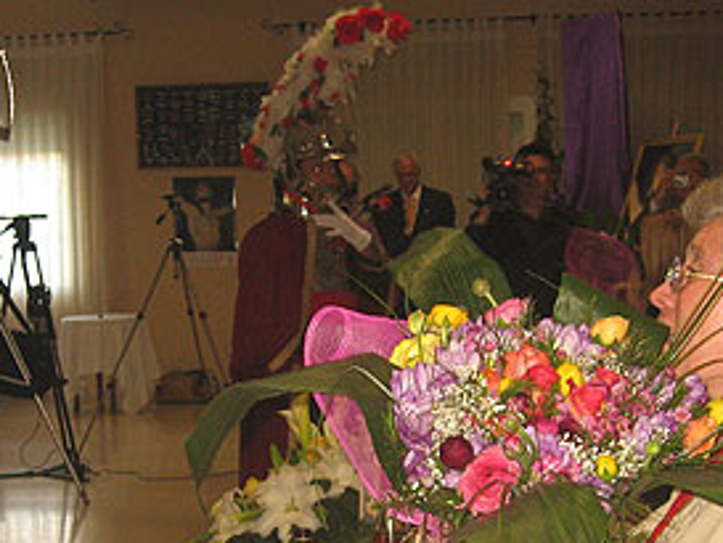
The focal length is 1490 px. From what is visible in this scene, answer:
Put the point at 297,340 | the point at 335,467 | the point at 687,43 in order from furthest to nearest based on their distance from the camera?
1. the point at 687,43
2. the point at 297,340
3. the point at 335,467

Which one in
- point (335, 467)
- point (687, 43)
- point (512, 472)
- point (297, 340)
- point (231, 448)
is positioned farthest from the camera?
point (687, 43)

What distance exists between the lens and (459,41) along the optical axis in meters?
12.0

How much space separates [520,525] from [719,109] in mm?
10786

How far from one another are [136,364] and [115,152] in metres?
1.98

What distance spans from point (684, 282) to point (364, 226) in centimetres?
511

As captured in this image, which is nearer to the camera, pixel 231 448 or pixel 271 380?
pixel 271 380

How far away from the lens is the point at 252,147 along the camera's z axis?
276 inches

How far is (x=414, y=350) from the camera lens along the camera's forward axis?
1.49m

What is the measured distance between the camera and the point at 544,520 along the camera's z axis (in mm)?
1336

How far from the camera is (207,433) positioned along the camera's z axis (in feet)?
4.84

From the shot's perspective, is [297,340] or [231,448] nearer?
[297,340]

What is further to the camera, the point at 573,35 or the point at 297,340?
the point at 573,35

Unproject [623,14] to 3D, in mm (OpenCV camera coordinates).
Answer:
(2017, -1964, 11657)

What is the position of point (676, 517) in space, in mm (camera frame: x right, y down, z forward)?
(361, 282, 1688)

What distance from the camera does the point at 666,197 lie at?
7.76 meters

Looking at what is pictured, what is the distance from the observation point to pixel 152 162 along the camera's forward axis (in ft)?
41.9

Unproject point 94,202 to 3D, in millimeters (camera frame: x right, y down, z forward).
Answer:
(-2286, -581, 12835)

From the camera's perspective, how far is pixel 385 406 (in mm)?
1564

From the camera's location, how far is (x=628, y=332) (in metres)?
1.57

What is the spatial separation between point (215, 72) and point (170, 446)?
364 cm

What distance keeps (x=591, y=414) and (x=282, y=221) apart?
485 centimetres

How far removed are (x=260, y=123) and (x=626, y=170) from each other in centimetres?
445
